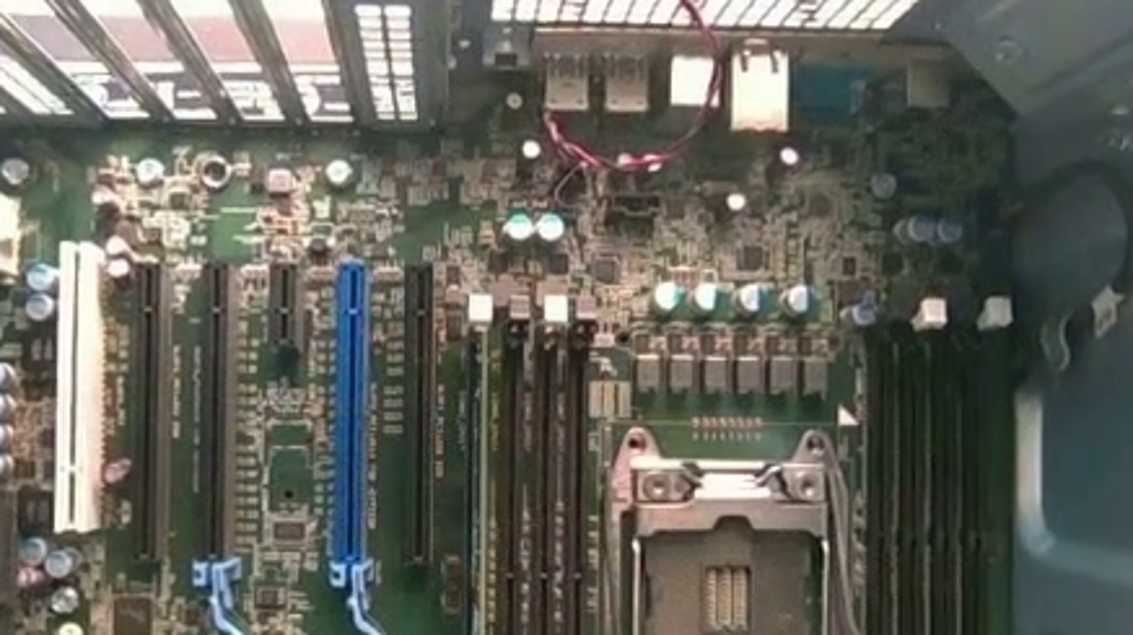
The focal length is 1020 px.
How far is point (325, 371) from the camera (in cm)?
31.9
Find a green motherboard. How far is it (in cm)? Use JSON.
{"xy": [392, 364], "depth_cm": 31.9}
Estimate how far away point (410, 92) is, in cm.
28.3
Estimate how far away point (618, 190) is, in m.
0.321
